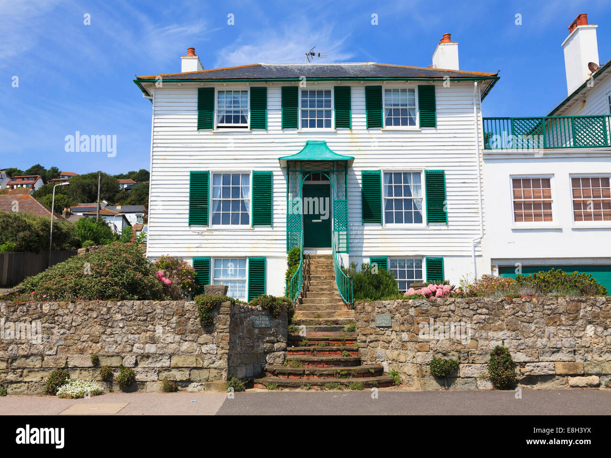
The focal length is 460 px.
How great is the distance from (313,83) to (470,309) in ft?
31.2

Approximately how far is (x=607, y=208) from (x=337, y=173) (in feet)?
28.4

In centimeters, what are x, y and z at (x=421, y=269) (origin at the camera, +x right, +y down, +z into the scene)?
(366, 126, 1456)

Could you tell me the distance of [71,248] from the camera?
87.3 feet

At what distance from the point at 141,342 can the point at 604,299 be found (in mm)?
8788

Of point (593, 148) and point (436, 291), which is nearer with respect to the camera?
point (436, 291)

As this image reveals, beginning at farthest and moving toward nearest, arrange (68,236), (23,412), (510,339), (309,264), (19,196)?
(19,196) → (68,236) → (309,264) → (510,339) → (23,412)

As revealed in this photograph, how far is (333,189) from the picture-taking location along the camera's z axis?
14723mm

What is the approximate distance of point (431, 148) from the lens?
1507 centimetres

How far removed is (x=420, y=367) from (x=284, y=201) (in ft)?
24.8

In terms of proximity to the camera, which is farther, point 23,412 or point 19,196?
point 19,196

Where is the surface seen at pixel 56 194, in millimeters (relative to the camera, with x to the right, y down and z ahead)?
(-39781, -5549, 73753)

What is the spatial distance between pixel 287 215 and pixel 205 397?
24.3 feet

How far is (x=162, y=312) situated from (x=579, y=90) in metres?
16.8

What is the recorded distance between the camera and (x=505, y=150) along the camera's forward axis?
1491cm

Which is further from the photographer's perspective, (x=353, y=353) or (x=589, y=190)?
(x=589, y=190)

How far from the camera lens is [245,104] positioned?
15.3 m

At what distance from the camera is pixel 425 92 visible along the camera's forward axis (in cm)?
1528

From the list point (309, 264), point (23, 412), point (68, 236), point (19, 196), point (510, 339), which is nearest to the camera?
point (23, 412)

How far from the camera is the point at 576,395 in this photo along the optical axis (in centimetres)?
815

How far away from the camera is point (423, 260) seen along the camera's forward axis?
14596 millimetres

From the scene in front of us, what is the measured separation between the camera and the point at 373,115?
15.2 m

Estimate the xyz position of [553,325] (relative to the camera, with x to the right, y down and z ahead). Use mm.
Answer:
(4693, 1820, 8795)
